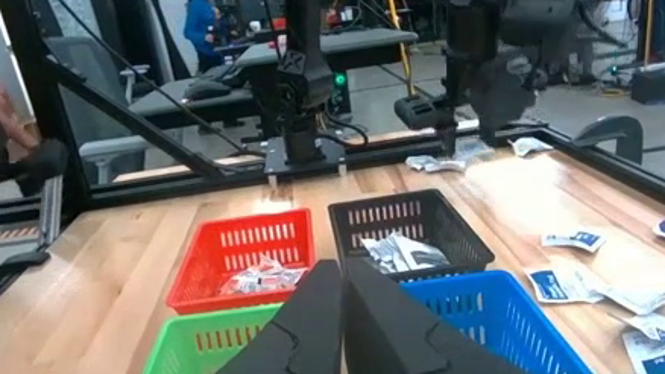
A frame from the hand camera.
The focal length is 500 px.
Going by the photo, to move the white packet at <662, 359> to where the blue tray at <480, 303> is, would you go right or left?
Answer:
left
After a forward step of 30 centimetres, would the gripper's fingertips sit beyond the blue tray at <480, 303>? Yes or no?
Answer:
yes
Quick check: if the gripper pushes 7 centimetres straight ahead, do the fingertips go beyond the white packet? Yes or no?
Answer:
no
